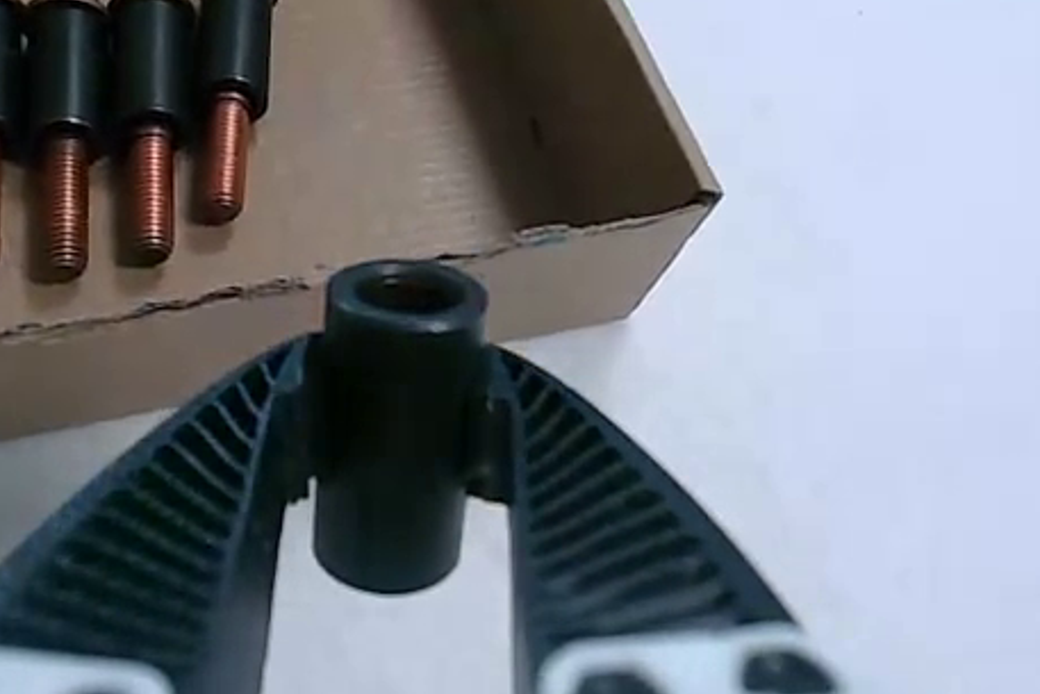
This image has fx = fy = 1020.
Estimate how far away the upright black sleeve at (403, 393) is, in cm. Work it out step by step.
Actual size ≈ 4.2 cm
Endpoints: (403, 262), (403, 592)
Size in pixels = 592 − 262 = 330 px
Depth = focal length × actual size / size in pixels = 1020 × 4.2 / 330 = 13.0 cm
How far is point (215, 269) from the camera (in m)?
0.23
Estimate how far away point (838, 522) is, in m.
0.22
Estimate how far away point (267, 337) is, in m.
0.19
